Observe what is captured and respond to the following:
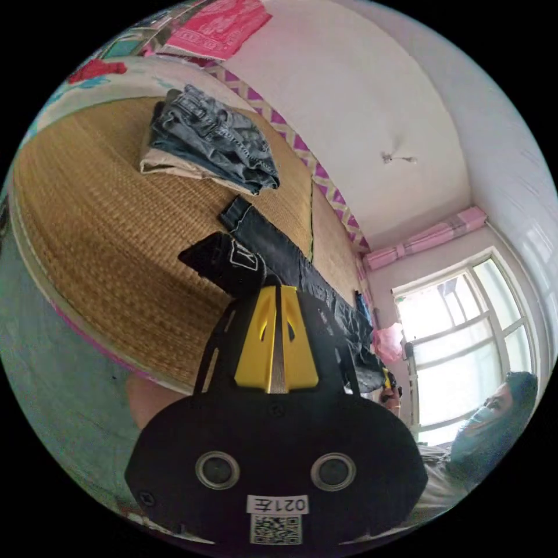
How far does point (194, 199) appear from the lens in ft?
1.51

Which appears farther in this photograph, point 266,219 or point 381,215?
point 381,215

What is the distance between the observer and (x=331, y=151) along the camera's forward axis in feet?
7.05

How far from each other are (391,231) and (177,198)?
3859mm

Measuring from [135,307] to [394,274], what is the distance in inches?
147.50

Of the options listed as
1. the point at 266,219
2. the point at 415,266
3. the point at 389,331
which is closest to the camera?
the point at 266,219

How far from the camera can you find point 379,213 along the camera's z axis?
9.128 ft

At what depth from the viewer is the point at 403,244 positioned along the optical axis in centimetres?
282.3

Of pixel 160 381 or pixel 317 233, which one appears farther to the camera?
pixel 317 233

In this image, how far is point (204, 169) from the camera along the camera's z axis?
1.580 ft

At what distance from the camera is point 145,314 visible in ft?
0.89

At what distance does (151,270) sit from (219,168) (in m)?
0.46

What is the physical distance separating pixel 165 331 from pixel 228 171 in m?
0.57

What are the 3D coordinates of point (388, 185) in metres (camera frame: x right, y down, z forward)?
(1.995, -1.825, 2.329)

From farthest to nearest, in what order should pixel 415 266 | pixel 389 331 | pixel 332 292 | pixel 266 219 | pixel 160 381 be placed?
pixel 415 266, pixel 389 331, pixel 332 292, pixel 266 219, pixel 160 381

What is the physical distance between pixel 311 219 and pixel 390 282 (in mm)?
2514

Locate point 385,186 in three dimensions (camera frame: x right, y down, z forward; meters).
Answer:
(1.934, -1.807, 2.368)

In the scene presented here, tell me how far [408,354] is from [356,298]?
5.220 ft

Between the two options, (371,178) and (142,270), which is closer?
(142,270)

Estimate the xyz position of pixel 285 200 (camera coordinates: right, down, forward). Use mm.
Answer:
(29, -571, 1043)

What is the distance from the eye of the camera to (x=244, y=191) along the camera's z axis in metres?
0.68

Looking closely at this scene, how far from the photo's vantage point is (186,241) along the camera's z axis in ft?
1.32

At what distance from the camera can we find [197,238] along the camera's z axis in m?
0.44
